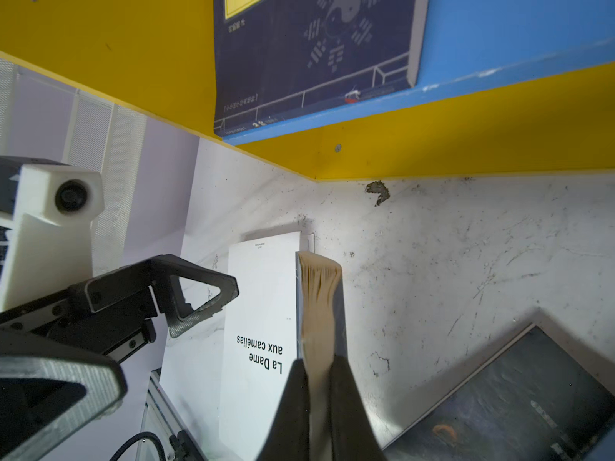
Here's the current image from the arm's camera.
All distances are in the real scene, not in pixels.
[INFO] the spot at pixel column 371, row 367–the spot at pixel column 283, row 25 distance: 29.0 cm
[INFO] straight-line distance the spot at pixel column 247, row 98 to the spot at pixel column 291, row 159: 11.3 cm
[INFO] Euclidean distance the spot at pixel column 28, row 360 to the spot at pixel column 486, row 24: 22.4 cm
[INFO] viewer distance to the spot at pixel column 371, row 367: 26.6 cm
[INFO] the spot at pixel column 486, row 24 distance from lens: 9.6 cm
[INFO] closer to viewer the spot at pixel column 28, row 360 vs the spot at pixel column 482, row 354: the spot at pixel column 28, row 360
